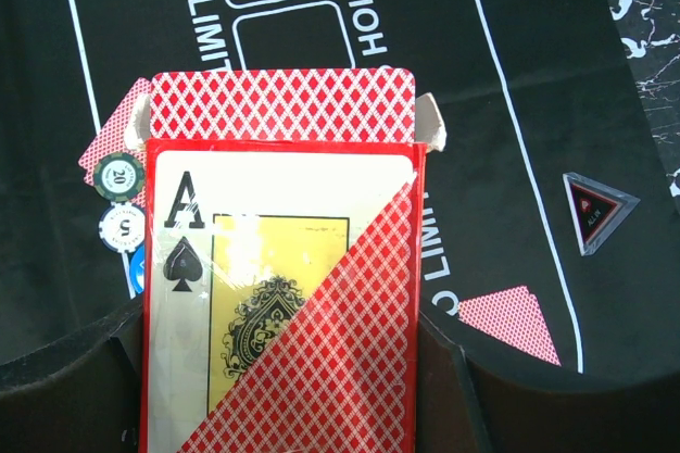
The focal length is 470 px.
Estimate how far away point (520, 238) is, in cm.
39.3
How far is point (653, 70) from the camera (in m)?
0.423
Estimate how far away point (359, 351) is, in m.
0.105
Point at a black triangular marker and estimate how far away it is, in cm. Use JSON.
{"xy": [603, 205], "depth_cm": 36.9}
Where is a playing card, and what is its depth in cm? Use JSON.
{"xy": [261, 214], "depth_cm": 10.9}
